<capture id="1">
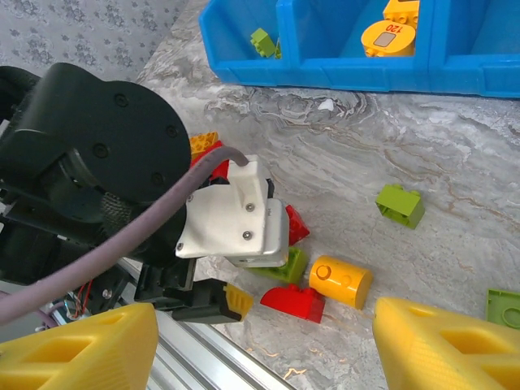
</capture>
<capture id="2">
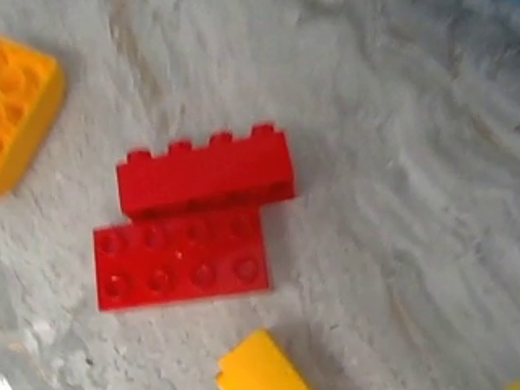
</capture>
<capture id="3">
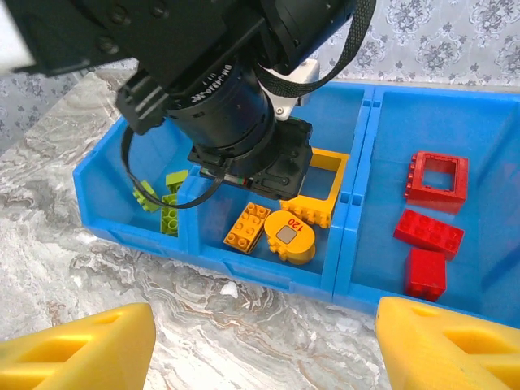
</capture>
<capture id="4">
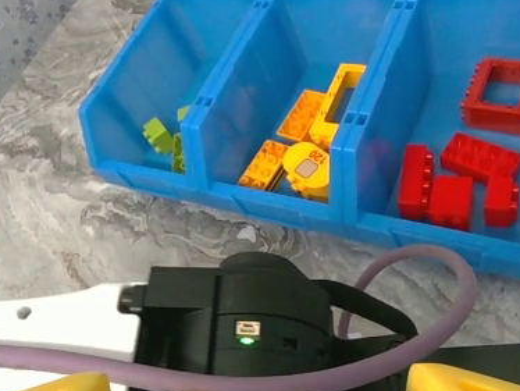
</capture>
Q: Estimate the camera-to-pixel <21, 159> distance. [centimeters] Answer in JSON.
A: {"answer_cm": 74.9}
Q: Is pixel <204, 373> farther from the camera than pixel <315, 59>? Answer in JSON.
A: {"answer": false}
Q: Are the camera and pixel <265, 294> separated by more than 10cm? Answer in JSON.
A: {"answer": true}
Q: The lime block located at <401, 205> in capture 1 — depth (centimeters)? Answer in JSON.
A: {"answer_cm": 26.0}
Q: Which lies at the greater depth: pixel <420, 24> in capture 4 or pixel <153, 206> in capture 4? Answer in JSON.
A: {"answer": "pixel <153, 206> in capture 4"}
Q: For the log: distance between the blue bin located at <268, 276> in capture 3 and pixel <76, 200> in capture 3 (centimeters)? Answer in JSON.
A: {"answer_cm": 34.9}
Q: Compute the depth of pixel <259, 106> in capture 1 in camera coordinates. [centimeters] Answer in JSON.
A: {"answer_cm": 45.9}
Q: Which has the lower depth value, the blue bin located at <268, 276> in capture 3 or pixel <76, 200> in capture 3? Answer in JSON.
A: {"answer": "blue bin located at <268, 276> in capture 3"}
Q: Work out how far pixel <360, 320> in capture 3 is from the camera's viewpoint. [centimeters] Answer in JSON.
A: {"answer_cm": 32.1}
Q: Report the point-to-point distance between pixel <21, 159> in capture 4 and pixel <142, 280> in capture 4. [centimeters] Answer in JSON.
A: {"answer_cm": 31.3}
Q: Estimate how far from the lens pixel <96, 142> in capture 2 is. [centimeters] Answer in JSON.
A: {"answer_cm": 26.7}
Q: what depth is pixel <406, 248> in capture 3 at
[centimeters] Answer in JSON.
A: {"answer_cm": 35.6}
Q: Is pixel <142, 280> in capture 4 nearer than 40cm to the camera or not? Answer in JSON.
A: {"answer": false}
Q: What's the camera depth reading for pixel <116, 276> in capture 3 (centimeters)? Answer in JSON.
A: {"answer_cm": 39.5}
